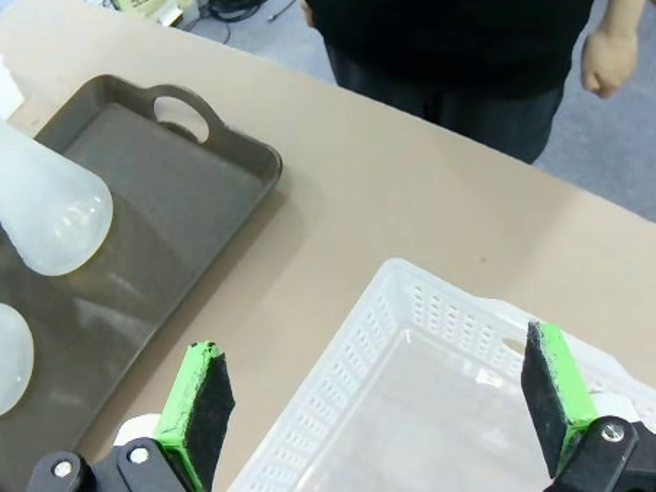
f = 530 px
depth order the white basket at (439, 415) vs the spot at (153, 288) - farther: The spot at (153, 288).
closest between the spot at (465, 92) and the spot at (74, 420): The spot at (74, 420).
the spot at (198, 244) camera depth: 42.4 centimetres.
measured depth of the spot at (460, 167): 41.4 centimetres.
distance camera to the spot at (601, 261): 35.4 centimetres.
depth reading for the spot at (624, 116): 141.2 centimetres.
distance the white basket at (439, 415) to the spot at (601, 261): 16.5 centimetres.
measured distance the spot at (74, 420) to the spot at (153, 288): 12.7 centimetres.
